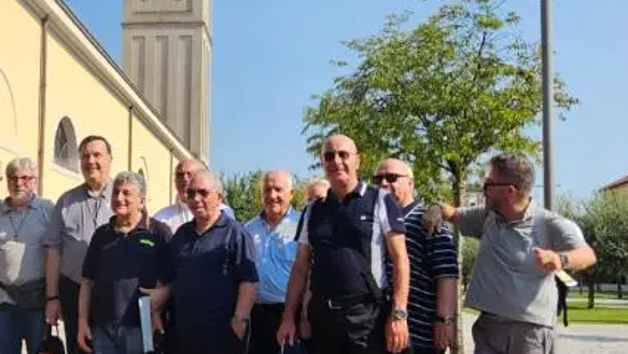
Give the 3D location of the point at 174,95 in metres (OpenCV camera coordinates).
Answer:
(-8.85, -5.19, 53.88)

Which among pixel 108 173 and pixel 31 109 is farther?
pixel 31 109

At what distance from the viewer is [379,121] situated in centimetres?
1362

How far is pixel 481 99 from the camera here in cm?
1259

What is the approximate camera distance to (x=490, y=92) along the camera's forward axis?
506 inches

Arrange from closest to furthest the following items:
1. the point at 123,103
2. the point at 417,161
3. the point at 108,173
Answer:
the point at 108,173 < the point at 417,161 < the point at 123,103

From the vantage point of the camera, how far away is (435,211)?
4630 mm

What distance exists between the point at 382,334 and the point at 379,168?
1083mm

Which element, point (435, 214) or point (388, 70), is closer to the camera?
point (435, 214)

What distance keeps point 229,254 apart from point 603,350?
33.6 feet

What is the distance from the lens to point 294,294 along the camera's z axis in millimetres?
4487

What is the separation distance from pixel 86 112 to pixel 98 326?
927 inches

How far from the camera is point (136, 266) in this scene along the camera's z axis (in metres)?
4.92

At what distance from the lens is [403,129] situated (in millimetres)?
13401

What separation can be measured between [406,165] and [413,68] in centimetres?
845

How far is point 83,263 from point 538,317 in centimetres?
264

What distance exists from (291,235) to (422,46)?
828 centimetres

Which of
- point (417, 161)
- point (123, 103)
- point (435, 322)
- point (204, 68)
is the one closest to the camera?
point (435, 322)

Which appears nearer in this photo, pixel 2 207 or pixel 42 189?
pixel 2 207

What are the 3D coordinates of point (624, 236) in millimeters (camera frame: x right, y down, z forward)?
(11769, 2305, 34002)

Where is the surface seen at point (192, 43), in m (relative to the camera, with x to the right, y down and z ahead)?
(-7.56, -8.26, 52.88)

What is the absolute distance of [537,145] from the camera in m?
13.9

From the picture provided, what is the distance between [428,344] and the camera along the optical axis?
15.0 feet
